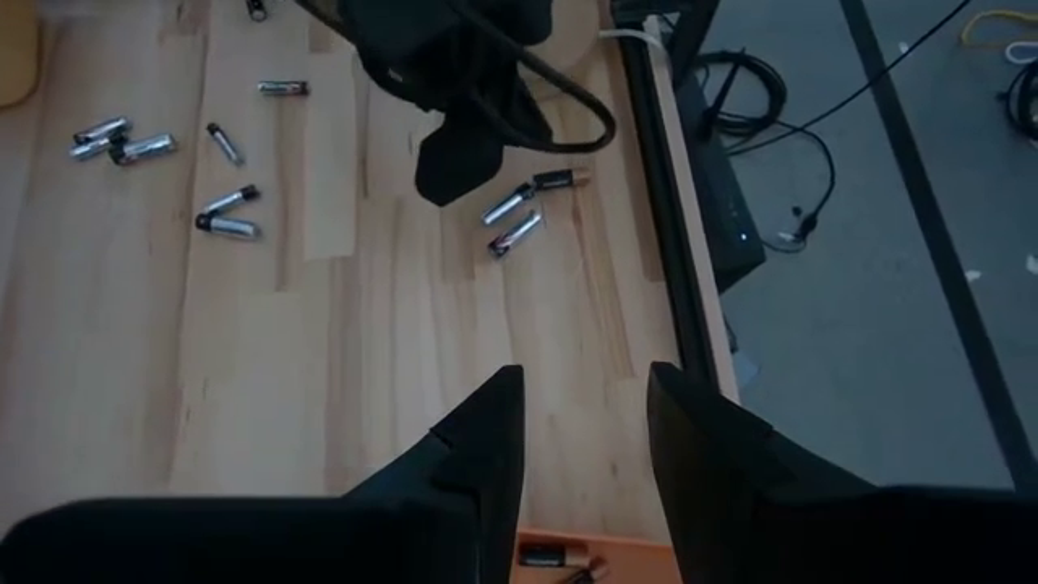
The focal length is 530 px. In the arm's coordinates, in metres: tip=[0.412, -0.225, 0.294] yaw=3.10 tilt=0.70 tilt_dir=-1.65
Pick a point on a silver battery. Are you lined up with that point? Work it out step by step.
Silver battery: pixel (503, 244)
Spot straight below the gripper: (526, 453)
Gap right in the image ≈ -0.019 m
Gap up in the image ≈ 0.163 m
Image right, in the arm's axes = (cos(yaw), sin(yaw)) = (cos(3.10), sin(3.10)) = (-0.999, 0.042)
Image up, in the arm's axes = (-sin(yaw), cos(yaw)) = (-0.042, -0.999)
Move = gap right × image right + gap up × image up = -0.019 × (-0.999, 0.042) + 0.163 × (-0.042, -0.999) = (0.012, -0.164) m
Target = tip + move = (0.412, -0.225) + (0.012, -0.164) = (0.424, -0.389) m
Length of the move = √(0.012² + (-0.164)²) = 0.164 m
Lined up (within 0.02 m)? 0.164 ≥ 0.02, so no
